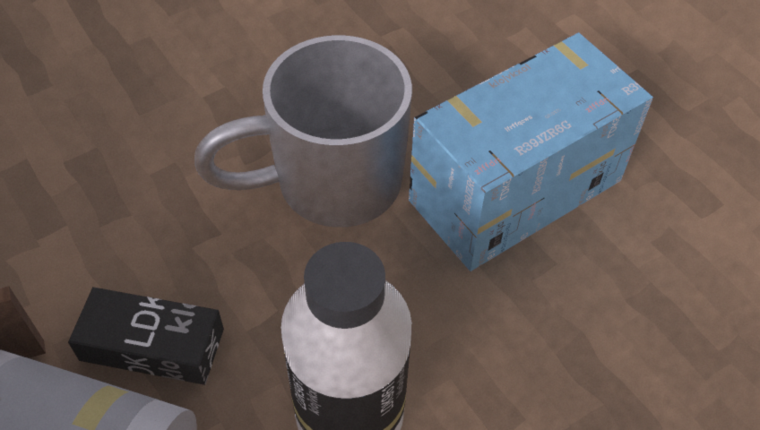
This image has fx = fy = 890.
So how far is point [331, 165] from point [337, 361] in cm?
13.1

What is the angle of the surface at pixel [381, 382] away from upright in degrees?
0

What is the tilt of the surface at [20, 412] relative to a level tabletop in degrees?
5

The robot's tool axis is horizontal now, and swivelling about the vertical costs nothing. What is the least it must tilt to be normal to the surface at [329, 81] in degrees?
2

